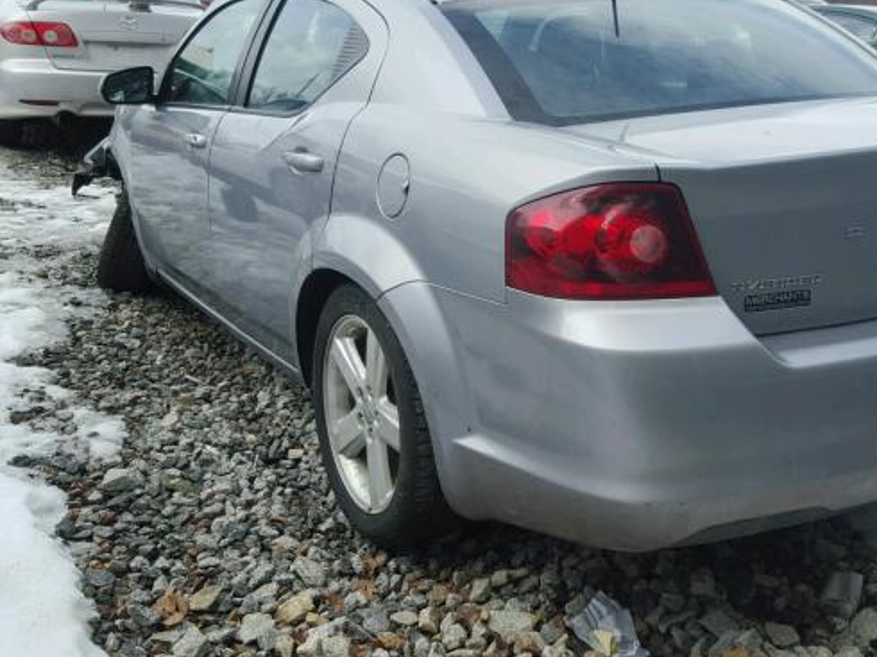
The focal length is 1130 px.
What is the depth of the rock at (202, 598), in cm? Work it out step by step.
Endpoints: (188, 609), (221, 589)
Actual span ≈ 9.6 cm
Span in the image = √((221 − 188)² + (609 − 589)²) = 39 px
Depth = focal length × actual span / span in the image = 1130 × 9.6 / 39 = 278.2 cm
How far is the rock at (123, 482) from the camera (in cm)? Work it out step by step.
Endpoints: (101, 481), (142, 481)
Actual span ≈ 12.1 cm
Span in the image = 142 − 101 = 41 px
Depth = focal length × actual span / span in the image = 1130 × 12.1 / 41 = 333.5 cm
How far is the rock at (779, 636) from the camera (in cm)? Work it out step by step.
Endpoints: (765, 633), (800, 639)
Actual span ≈ 8.3 cm
Span in the image = √((800 − 765)² + (639 − 633)²) = 36 px
Depth = focal length × actual span / span in the image = 1130 × 8.3 / 36 = 260.5 cm
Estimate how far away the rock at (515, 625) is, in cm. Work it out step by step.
Endpoints: (487, 622), (536, 622)
Actual span ≈ 11.5 cm
Span in the image = 536 − 487 = 49 px
Depth = focal length × actual span / span in the image = 1130 × 11.5 / 49 = 265.2 cm
